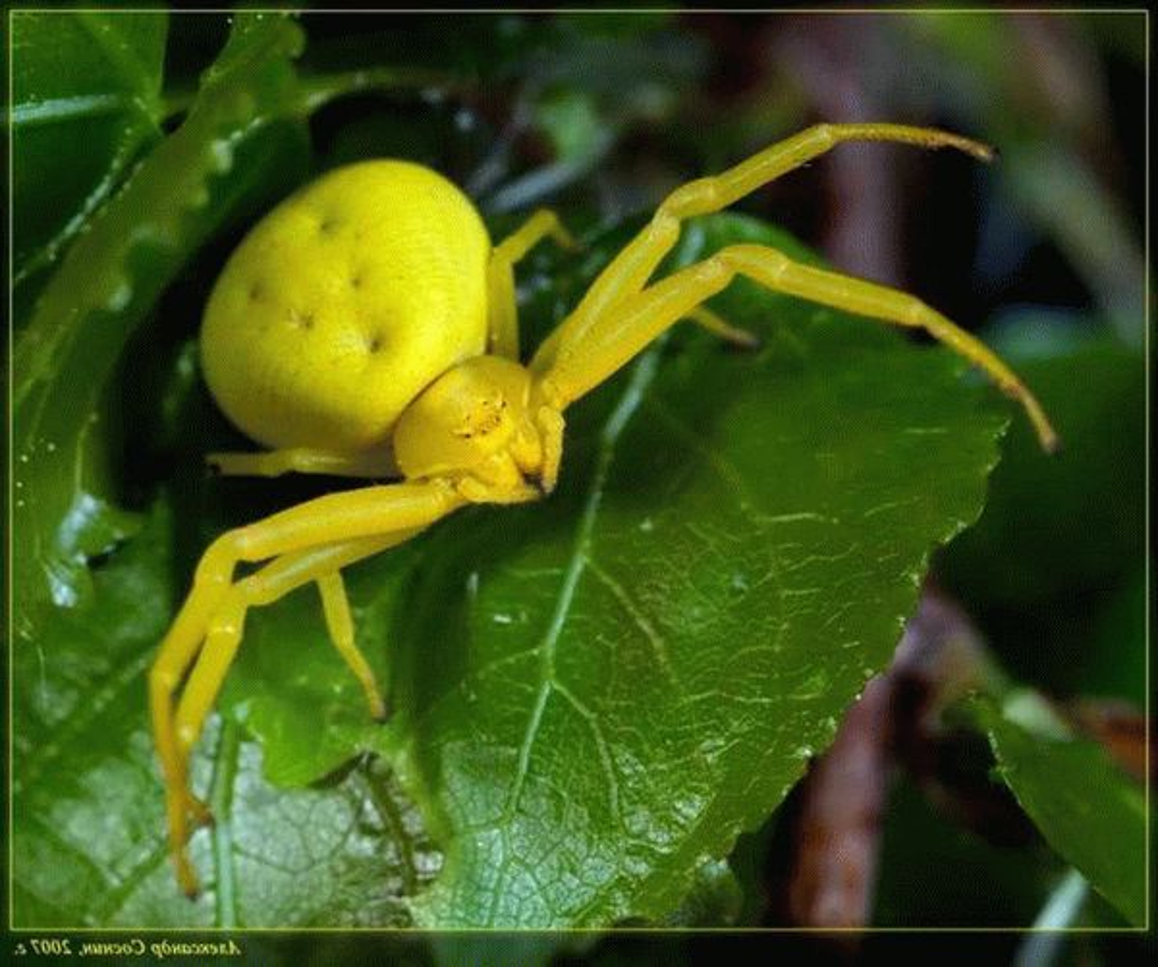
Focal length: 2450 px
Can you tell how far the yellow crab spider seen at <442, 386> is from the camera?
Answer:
50 mm
